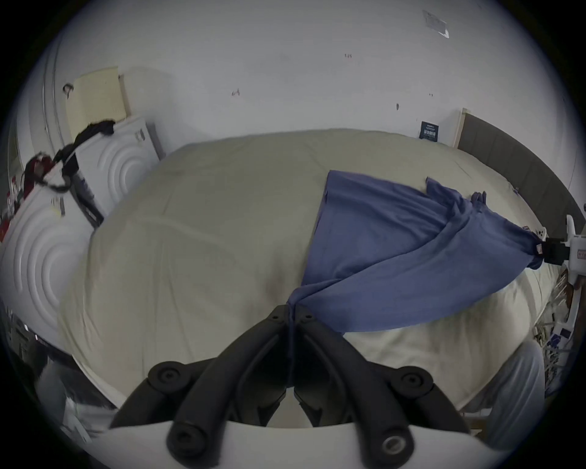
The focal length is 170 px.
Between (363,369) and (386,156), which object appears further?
(386,156)

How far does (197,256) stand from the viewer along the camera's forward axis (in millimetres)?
261

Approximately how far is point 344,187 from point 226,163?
40.6 cm

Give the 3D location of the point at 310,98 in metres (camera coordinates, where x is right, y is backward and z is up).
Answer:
(0.095, -0.776, 0.770)

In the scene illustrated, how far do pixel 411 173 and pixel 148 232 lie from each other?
2.411ft

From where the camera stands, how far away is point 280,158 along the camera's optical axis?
51.0cm

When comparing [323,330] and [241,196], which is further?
[241,196]

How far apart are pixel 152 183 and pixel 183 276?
0.535 metres

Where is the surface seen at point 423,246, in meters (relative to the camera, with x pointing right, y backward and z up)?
(0.202, -0.221, -0.017)

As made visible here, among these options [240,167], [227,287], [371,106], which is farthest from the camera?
[371,106]

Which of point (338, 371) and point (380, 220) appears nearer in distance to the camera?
point (338, 371)

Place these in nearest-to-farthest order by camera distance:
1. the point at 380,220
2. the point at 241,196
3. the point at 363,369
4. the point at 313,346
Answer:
the point at 363,369
the point at 313,346
the point at 380,220
the point at 241,196

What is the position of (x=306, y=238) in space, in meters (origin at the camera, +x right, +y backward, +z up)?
(0.021, -0.276, -0.006)

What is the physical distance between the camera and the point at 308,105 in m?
0.805

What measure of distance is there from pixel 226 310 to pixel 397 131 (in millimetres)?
1298

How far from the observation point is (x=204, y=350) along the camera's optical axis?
16.2 cm

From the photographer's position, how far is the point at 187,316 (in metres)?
0.191

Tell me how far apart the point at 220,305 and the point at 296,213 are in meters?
0.205

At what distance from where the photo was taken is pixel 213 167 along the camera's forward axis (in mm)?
517

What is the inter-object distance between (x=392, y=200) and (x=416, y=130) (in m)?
1.076

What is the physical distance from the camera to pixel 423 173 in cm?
43.7

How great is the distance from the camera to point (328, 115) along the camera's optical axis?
2.777 ft

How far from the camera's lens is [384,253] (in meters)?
0.227
